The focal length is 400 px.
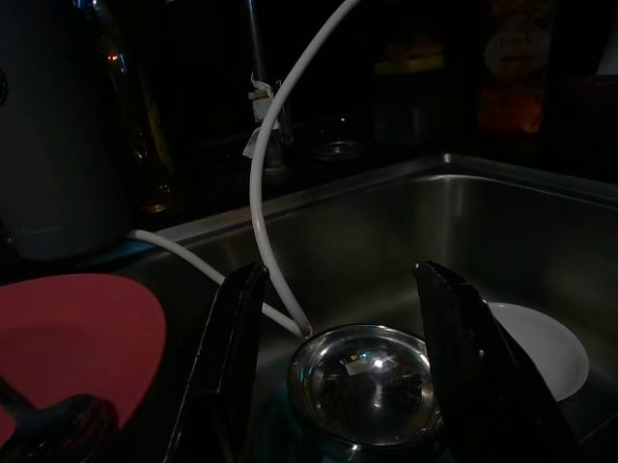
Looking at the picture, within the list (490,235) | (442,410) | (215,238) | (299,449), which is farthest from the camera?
(490,235)

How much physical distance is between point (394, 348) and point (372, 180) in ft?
0.685

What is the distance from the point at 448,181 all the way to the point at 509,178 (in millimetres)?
73

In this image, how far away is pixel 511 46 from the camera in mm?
504

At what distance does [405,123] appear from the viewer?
0.556 meters

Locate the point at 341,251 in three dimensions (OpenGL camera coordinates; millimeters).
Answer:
(34, -28, -488)

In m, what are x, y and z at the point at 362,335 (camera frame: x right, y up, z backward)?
(0.053, -0.115, -0.423)

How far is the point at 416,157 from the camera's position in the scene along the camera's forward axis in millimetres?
548

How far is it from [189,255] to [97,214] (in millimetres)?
96

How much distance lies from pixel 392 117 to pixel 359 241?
0.194 m

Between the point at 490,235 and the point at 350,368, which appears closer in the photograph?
the point at 350,368

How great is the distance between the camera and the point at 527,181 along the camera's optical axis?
465mm

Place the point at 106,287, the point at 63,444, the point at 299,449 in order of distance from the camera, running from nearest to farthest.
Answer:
the point at 63,444 → the point at 106,287 → the point at 299,449

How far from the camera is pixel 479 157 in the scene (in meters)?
0.527

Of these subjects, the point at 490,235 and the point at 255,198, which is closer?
the point at 255,198

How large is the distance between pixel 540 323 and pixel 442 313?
0.440 metres

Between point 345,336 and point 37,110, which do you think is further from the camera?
point 345,336

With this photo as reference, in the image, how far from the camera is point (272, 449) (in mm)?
370

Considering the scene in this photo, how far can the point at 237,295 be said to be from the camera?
84 mm

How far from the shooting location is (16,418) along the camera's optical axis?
0.184m

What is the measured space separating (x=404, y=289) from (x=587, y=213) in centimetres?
22.9

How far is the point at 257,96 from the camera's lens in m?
0.456

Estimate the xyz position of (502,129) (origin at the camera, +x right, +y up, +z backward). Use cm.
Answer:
(26.5, 13.8, -54.8)
